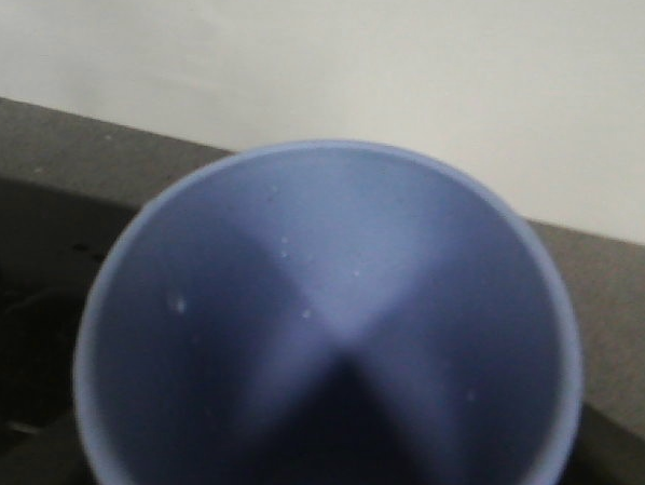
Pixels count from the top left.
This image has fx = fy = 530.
Prompt: Distance from camera: which is greater, the blurred blue cup near (331, 329) or the spot at (564, 239)?
(1) the spot at (564, 239) (2) the blurred blue cup near (331, 329)
Response: 1

Prompt: How far is the spot at (155, 161) located from the blurred blue cup near (331, 329)?
(1) 260.6 centimeters (2) 30.9 centimeters (3) 62.9 centimeters (4) 128.0 centimeters
Response: 2

Prompt: what depth is the spot at (155, 161) at
(1) 40.7 centimeters (2) 24.7 centimeters (3) 66.9 centimeters (4) 110.1 centimeters
Response: 1

Prompt: Is the spot at (491, 359) farther from the camera than the spot at (557, 238), or is it the other way around?
(1) the spot at (491, 359) (2) the spot at (557, 238)
Response: 2

Prompt: Estimate the true distance between the spot at (491, 359) and the spot at (564, 239).
(1) 7.9 centimeters (2) 36.6 centimeters (3) 78.7 centimeters (4) 17.1 centimeters
Response: 2

Prompt: how far away is the spot at (512, 203) from the camera in this shot
(1) 150.8 centimeters (2) 82.0 centimeters (3) 44.6 centimeters
Response: 3

